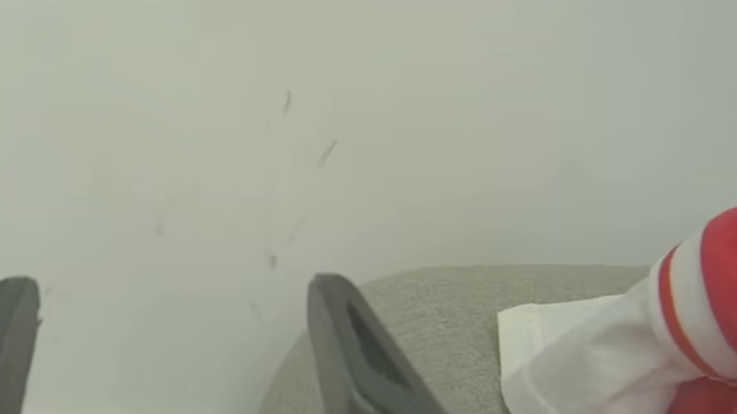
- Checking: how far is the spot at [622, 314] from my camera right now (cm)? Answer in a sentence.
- The distance from the camera to the spot at [622, 314] is 23.4 centimetres.
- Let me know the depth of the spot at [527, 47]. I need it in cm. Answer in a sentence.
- The camera is separated from the spot at [527, 47] by 49.8 centimetres.
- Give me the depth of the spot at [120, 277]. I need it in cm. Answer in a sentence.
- The z-distance from the camera to the spot at [120, 277] is 50.4 centimetres.
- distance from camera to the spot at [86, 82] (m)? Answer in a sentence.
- The spot at [86, 82] is at a depth of 0.445 metres.
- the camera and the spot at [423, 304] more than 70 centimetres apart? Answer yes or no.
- no
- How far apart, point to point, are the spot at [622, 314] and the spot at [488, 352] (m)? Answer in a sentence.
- The actual distance between the spot at [622, 314] and the spot at [488, 352] is close to 0.088 metres.
